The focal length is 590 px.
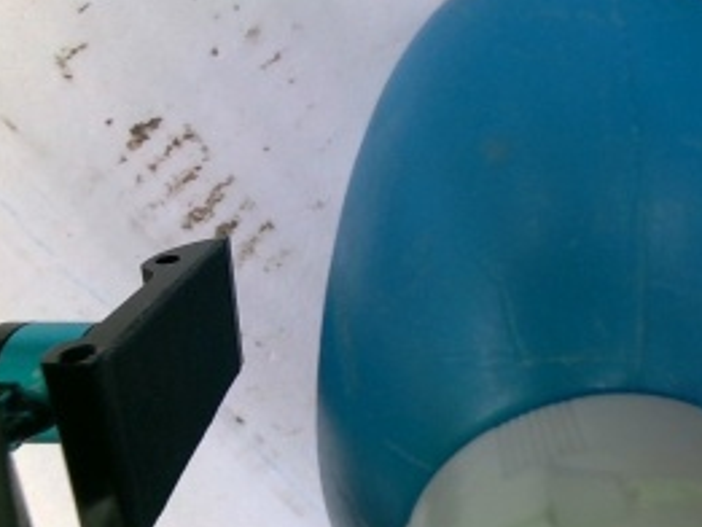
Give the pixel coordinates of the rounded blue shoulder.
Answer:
(566, 243)

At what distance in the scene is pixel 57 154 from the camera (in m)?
0.225

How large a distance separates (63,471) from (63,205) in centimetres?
12.7

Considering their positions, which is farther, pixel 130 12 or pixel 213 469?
pixel 213 469

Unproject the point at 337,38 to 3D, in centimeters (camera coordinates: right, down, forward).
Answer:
(-0.4, -7.6, 19.9)

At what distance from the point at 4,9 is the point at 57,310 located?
11.1 centimetres

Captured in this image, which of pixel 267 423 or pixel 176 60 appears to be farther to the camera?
pixel 267 423

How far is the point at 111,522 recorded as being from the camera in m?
0.077

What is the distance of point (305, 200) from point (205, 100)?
4.9 cm

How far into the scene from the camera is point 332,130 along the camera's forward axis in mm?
211

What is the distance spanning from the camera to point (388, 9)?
0.194 metres

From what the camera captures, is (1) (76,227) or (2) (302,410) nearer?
(1) (76,227)

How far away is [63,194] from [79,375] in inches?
7.11

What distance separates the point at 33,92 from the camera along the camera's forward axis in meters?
0.217

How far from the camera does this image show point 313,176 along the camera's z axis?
218 mm

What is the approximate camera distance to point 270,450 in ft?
0.872

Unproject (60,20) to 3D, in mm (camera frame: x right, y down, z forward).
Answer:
(-97, -82, 207)

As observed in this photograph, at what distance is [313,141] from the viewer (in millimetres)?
213
